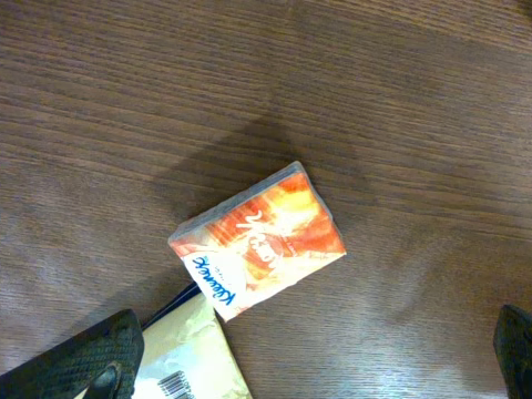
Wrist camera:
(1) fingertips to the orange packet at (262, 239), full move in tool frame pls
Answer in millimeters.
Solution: left 28, then down 21, then forward 76
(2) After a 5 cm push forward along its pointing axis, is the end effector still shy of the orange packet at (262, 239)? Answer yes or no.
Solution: yes
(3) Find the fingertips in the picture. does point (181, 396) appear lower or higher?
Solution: lower
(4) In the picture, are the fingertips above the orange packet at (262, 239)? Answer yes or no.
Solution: no
